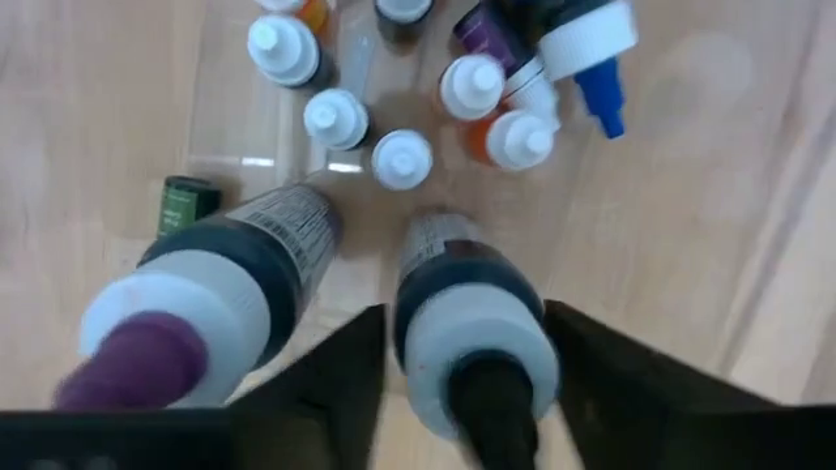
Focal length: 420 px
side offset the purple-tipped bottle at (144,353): 6 cm to the left
